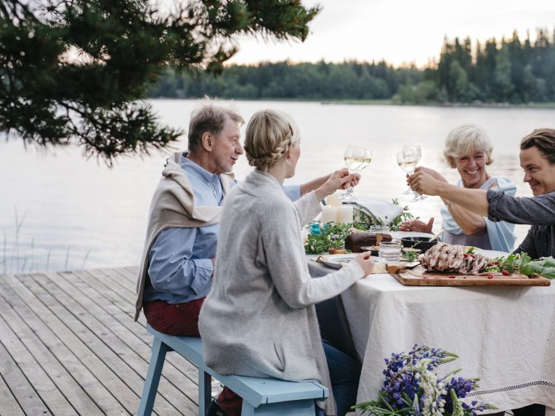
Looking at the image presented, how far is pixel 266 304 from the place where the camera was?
2243 millimetres

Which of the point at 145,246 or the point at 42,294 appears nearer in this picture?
the point at 145,246

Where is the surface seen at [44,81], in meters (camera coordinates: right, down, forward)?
(-0.47, -0.26, 1.53)

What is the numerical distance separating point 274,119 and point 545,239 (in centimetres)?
124

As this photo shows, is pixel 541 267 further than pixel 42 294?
No

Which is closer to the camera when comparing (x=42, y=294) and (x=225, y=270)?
(x=225, y=270)

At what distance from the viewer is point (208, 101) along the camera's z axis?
306cm

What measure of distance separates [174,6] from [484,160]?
194 cm

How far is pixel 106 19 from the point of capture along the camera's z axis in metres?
1.60

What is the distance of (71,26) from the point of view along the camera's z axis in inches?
62.4

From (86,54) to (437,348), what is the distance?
133 cm

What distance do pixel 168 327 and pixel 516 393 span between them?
126cm

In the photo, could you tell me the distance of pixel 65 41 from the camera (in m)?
1.53

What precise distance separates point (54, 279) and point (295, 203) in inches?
150

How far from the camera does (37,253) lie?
10.1 m

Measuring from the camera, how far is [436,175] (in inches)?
109

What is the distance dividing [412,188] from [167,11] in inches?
48.9

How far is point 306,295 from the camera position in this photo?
2198 mm

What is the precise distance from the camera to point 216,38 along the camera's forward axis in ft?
6.52

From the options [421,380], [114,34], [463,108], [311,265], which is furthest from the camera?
[463,108]

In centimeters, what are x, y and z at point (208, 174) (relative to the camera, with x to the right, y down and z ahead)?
(-28, -13, 301)

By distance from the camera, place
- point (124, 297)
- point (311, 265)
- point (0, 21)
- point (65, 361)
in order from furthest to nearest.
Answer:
1. point (124, 297)
2. point (65, 361)
3. point (311, 265)
4. point (0, 21)

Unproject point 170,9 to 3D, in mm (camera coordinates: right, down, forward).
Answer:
(-273, -505, 1915)
